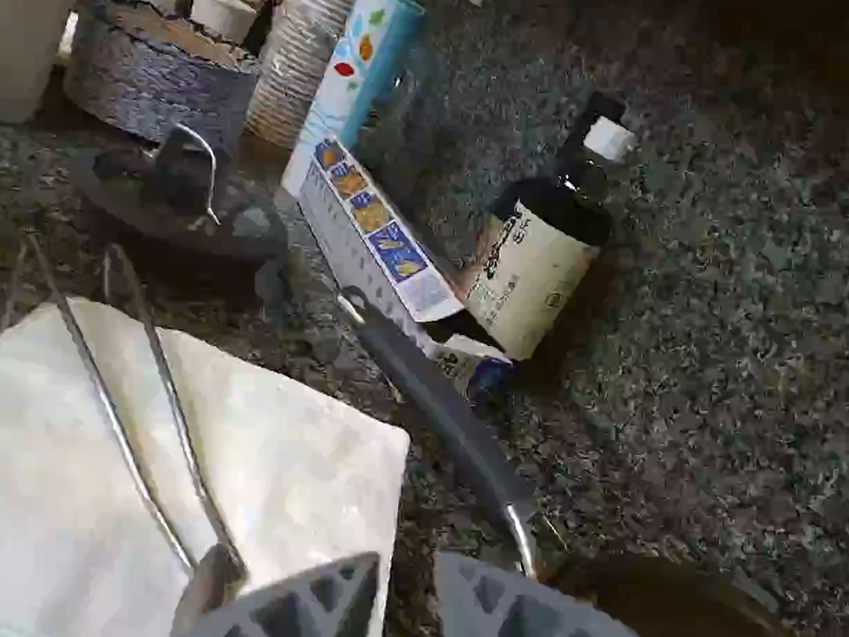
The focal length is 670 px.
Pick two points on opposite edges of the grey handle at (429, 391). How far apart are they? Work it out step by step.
Actual span ~ 16.0 cm
Opposite edges: (356, 288), (534, 537)
Span in the image = sqrt((534 - 356)**2 + (537 - 288)**2) = 306 px
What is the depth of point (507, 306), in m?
0.480
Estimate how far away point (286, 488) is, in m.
0.248
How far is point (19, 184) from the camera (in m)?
0.437
